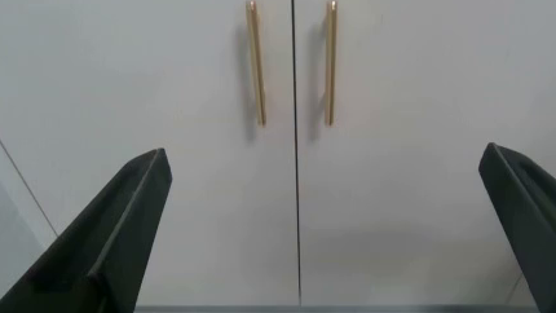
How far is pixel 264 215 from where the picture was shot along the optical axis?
2.022 feet

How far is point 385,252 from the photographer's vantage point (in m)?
0.676

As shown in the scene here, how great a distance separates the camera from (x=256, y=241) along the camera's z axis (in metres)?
0.656

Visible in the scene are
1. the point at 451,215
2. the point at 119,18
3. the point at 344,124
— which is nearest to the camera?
the point at 119,18

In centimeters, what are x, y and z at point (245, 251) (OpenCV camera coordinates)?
(-5.3, 15.1, 67.1)

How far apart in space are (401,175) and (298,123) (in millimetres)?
166

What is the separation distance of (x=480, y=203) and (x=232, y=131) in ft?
1.225

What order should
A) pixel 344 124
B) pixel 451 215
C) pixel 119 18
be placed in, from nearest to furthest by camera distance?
pixel 119 18
pixel 344 124
pixel 451 215

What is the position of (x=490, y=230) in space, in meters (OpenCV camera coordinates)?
(0.332, 0.116, 0.644)

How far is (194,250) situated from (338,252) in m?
0.229

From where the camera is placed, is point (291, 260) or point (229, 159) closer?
point (229, 159)

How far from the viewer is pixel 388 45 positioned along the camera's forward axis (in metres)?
0.444

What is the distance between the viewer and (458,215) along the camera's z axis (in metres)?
0.621

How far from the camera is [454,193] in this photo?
589mm

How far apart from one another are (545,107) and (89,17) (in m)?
0.514

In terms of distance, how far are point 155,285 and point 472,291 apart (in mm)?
574

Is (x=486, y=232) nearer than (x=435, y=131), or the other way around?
(x=435, y=131)

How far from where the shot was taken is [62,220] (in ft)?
2.074

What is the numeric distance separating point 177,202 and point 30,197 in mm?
205

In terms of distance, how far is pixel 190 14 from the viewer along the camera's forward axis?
427 mm

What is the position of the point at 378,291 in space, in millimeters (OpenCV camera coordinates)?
(181, 245, 751)

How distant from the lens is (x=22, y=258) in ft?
2.049
